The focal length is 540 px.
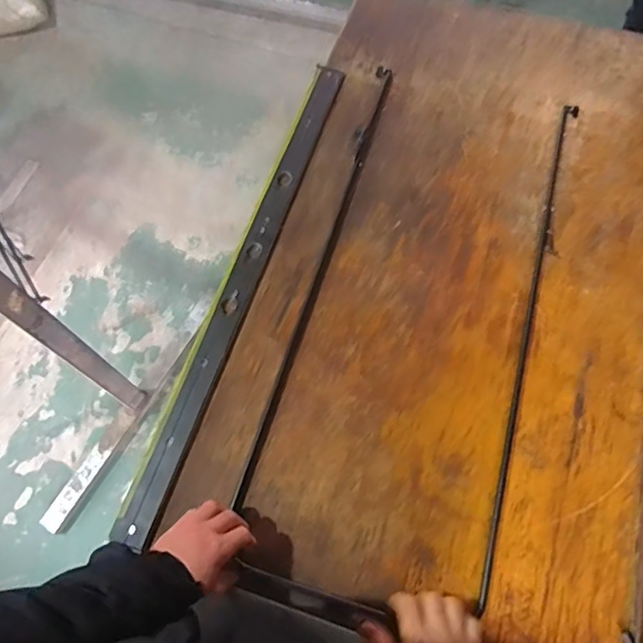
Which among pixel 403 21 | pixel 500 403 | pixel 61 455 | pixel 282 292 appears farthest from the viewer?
pixel 61 455

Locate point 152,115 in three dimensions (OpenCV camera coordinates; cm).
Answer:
(-61.6, -75.1, 195.8)

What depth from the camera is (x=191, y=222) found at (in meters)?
1.82

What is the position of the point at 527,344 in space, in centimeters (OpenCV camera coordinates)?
(30.7, 3.4, 79.7)

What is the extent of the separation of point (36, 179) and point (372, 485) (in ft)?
5.52

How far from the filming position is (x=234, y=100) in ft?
6.56

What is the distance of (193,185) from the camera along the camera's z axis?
1.86 m

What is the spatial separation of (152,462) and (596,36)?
3.733 feet

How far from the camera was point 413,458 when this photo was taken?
73.5 centimetres

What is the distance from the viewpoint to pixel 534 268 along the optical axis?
0.85 metres

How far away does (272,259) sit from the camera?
0.86m

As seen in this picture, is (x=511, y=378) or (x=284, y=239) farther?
(x=284, y=239)

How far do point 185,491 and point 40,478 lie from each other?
965 mm

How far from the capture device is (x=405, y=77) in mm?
1012

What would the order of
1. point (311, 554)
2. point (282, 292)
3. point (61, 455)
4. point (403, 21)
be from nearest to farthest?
point (311, 554) < point (282, 292) < point (403, 21) < point (61, 455)

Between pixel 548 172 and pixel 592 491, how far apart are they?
0.52m

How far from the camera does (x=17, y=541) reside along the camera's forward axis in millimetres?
1375

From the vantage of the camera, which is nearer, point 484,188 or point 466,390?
point 466,390

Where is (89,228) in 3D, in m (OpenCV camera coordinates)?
(-0.766, -0.308, 1.767)

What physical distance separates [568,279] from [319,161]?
18.04 inches

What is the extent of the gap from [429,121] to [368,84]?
13.8 centimetres

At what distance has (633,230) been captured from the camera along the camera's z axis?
2.884 feet

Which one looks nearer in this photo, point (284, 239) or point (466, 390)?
point (466, 390)
